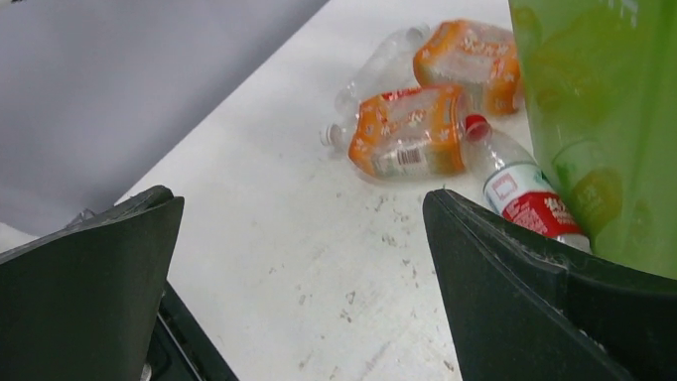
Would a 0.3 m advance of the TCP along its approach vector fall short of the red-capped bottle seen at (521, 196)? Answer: no
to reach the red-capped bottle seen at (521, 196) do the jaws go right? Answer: yes
